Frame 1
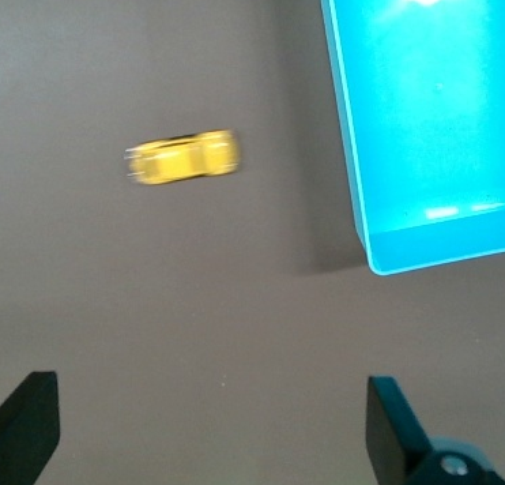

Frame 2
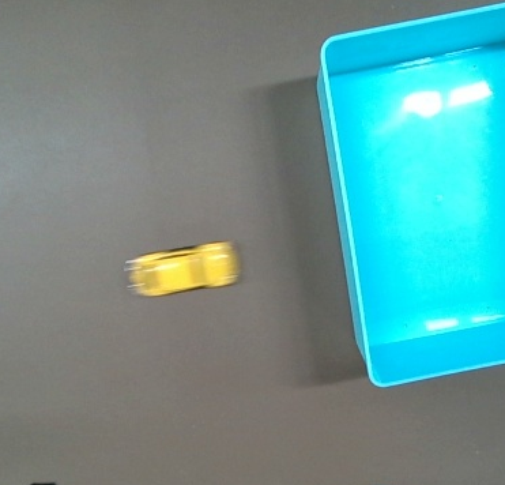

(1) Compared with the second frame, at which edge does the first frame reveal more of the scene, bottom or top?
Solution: bottom
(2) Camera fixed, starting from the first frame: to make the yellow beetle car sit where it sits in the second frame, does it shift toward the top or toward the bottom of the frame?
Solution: toward the bottom
